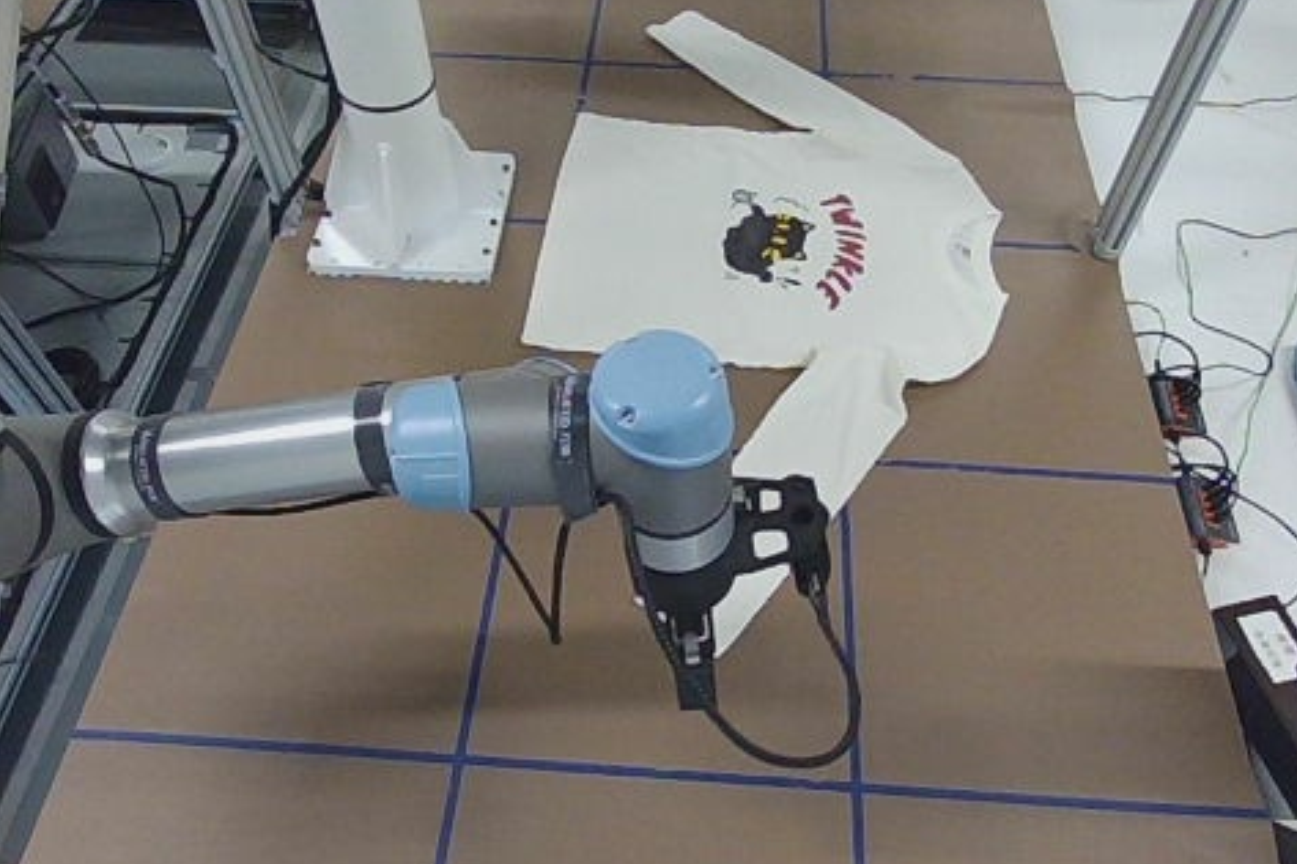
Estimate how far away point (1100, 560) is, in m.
1.157
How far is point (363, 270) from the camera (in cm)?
141.0
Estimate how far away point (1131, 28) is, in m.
1.964
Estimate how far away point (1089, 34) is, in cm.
195.3
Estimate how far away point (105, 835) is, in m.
0.980
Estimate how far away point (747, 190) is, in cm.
151.7
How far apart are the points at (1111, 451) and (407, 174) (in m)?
0.971
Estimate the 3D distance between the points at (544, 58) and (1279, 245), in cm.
123.7
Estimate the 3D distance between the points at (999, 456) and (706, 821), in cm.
57.9
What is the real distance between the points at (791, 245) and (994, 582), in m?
0.578
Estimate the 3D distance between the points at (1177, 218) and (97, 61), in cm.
315.7
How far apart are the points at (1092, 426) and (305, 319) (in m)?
1.036
